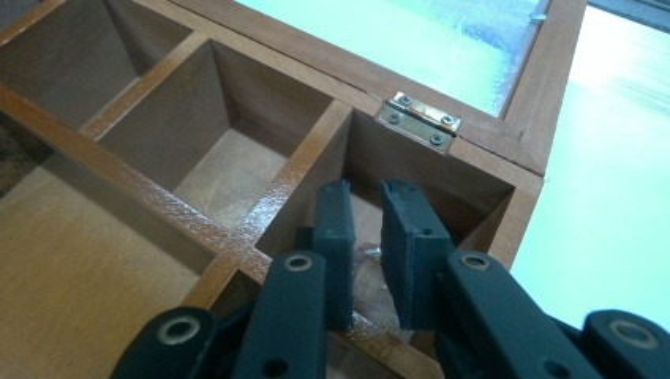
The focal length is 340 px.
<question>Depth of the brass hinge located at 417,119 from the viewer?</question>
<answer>11.4 cm.</answer>
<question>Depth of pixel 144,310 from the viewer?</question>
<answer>13.4 cm.</answer>
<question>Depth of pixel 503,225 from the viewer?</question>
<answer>9.7 cm.</answer>
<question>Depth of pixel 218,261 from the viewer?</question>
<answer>9.2 cm.</answer>
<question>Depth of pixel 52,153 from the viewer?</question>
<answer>16.2 cm.</answer>
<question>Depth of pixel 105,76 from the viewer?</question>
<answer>16.7 cm.</answer>
